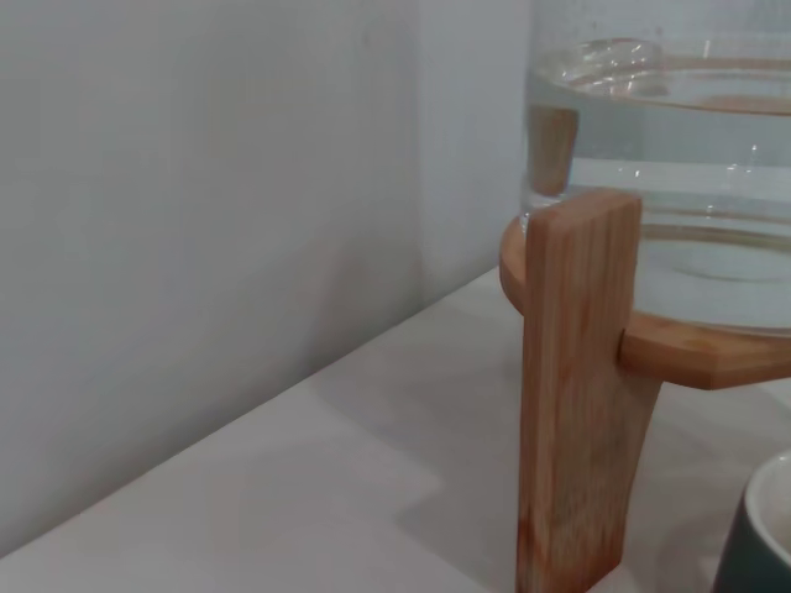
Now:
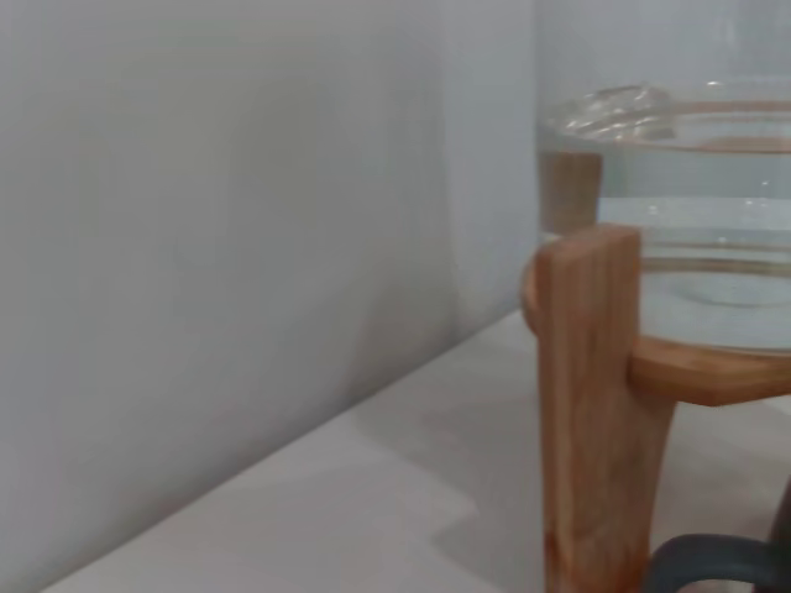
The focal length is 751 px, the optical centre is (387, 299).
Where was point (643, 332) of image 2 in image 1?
[635, 308]
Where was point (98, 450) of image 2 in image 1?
[33, 418]
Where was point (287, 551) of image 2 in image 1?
[241, 529]
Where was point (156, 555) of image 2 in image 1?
[98, 531]
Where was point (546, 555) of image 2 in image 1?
[520, 540]
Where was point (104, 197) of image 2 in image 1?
[39, 138]
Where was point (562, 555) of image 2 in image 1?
[538, 542]
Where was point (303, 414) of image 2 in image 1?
[260, 380]
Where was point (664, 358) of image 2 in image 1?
[658, 337]
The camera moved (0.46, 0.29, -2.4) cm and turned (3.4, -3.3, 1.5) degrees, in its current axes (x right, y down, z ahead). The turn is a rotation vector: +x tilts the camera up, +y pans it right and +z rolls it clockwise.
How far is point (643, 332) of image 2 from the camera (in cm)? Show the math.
In image 1: (635, 308)
Lens distortion: small
With the camera's turn undone = (635, 308) rotated by (-3.4, 3.3, -1.5) degrees = (685, 346)
Disparity in x = 685 − 643 = 42 px
Pixels from centre = 685 − 387 = 298 px
Depth = (focal length × move right − pixels from centre × move ahead) / disparity = (751 × 0.46 − 298 × (-2.4)) / 42 = (345.46 − (-715.2)) / 42 = 1060.66 / 42 = 25.3 cm
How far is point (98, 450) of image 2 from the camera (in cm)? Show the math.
In image 1: (33, 418)
Lens distortion: small
With the camera's turn undone = (33, 418) rotated by (-3.4, 3.3, -1.5) degrees = (85, 469)
Disparity in y = 469 − 450 = 19 px
Pixels from centre = 469 − 299 = 170 px
Depth = (focal length × move down − pixels from centre × move ahead) / disparity = (751 × 0.29 − 170 × (-2.4)) / 19 = (217.79 − (-408)) / 19 = 625.79 / 19 = 32.9 cm
